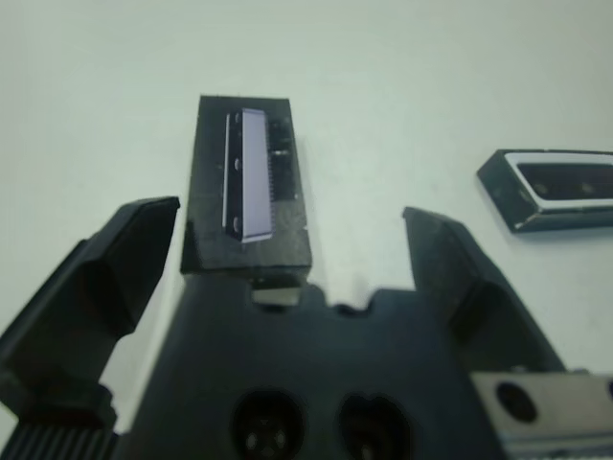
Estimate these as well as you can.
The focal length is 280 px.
Input: Need depth of the spot at pixel <459, 129> from the camera. (Unit: inches) Answer in a sentence.
Output: The spot at pixel <459, 129> is at a depth of 8.2 inches.
Input: How far does the camera sit from the spot at pixel <252, 19>? (Unit: inches) Answer in a sentence.
Output: Measured from the camera, the spot at pixel <252, 19> is 10.4 inches away.
Input: The spot at pixel <544, 47> or the spot at pixel <290, 210>, farther from camera? Answer in a sentence.
Output: Checking the spot at pixel <544, 47> against the spot at pixel <290, 210>, the farther from the camera turns out to be the spot at pixel <544, 47>.
Input: How far is the spot at pixel <252, 19> away from the spot at pixel <290, 210>? (Unit: inches) Answer in a sentence.
Output: The distance of the spot at pixel <252, 19> from the spot at pixel <290, 210> is about 9.4 inches.
Input: Need depth of the spot at pixel <514, 82> from the camera. (Unit: inches) Answer in a sentence.
Output: The spot at pixel <514, 82> is at a depth of 9.9 inches.
Input: For the spot at pixel <222, 329> and the spot at pixel <309, 30>, which is farther from the camera? Answer in a sentence.
Output: Measured from the camera, the farther of the spot at pixel <222, 329> and the spot at pixel <309, 30> is the spot at pixel <309, 30>.
